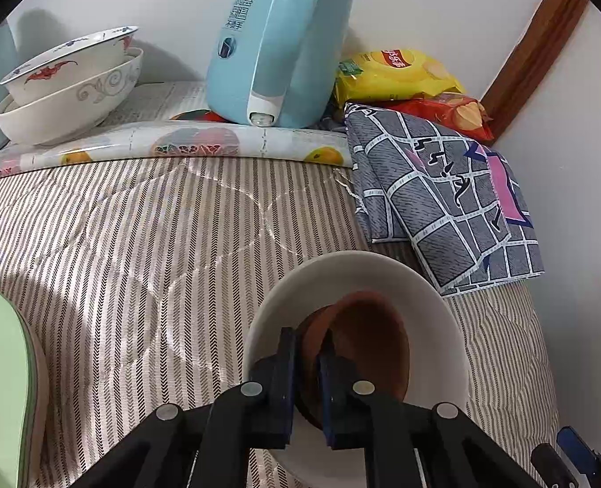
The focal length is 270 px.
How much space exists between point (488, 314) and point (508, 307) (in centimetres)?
4.8

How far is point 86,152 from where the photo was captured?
18.5 centimetres

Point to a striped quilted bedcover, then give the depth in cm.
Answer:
(140, 242), 17.4 cm

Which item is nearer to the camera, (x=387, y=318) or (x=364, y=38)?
(x=387, y=318)

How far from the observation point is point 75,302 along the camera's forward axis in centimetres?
13.6

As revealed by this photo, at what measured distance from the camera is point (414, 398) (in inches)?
5.18

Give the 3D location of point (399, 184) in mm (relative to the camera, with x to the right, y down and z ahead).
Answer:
(76, -47, 198)

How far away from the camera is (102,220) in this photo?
0.17 meters

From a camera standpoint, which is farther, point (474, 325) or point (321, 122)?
point (321, 122)

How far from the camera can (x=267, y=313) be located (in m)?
0.11

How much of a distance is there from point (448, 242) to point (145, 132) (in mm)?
266

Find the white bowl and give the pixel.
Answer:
(437,309)

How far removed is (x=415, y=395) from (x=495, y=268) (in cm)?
20.7

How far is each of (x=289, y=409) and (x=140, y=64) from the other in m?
0.34

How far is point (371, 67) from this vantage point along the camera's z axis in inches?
11.27

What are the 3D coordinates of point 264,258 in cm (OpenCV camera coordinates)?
(-2.6, 1.0, 19.4)

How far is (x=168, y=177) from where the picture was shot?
0.21 metres

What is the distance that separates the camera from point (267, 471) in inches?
4.51

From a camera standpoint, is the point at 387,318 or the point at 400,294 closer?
the point at 387,318

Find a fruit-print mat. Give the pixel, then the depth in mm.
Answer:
(167, 145), 208 mm
